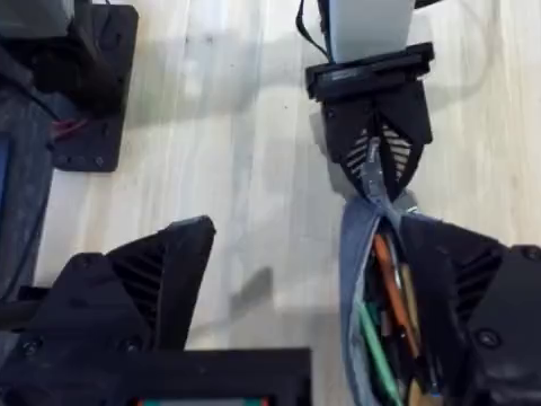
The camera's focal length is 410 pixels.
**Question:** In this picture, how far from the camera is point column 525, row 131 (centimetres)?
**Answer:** Approx. 42.5 cm.

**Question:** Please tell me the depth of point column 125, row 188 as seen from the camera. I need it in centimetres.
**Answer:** Approx. 46.6 cm.

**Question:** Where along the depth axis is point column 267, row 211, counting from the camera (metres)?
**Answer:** Approx. 0.443 m.

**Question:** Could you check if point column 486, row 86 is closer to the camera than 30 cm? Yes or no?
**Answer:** No.

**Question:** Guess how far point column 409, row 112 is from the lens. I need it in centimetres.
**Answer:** Approx. 32.7 cm.

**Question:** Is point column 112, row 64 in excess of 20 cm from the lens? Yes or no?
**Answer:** Yes.

